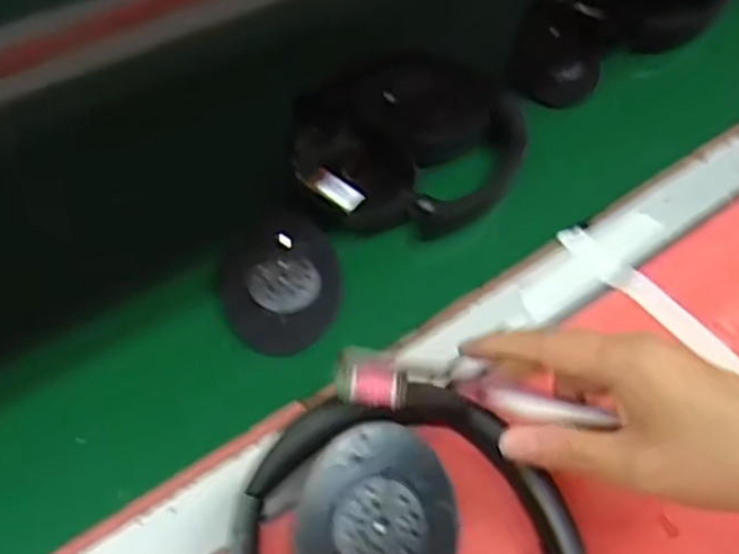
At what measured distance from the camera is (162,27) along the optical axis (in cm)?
52.6

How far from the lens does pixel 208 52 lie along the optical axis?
525mm

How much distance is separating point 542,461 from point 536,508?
0.120ft

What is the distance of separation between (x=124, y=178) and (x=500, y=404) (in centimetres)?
36.5

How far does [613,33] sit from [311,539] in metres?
0.49

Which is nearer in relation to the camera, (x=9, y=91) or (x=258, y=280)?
(x=258, y=280)

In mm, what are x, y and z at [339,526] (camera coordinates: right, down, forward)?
(-13, 104, 304)

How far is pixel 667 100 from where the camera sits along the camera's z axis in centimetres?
59.9

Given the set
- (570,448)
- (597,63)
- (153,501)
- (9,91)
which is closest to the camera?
(570,448)

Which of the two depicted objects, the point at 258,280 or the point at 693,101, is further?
the point at 693,101

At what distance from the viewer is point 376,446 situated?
32.4 cm

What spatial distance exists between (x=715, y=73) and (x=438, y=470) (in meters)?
0.48

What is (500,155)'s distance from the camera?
493 millimetres

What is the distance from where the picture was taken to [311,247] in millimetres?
433

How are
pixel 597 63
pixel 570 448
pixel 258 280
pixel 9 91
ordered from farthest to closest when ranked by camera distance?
pixel 597 63, pixel 9 91, pixel 258 280, pixel 570 448

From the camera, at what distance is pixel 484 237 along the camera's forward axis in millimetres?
491

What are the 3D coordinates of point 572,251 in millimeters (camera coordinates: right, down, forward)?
(129, -16, 470)

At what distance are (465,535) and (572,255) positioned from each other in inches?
7.69

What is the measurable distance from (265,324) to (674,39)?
451mm

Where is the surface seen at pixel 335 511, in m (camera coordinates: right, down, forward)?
(-0.015, 0.099, 0.305)

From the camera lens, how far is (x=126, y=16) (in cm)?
52.7

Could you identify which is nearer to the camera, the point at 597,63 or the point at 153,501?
the point at 153,501

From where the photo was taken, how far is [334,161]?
464mm
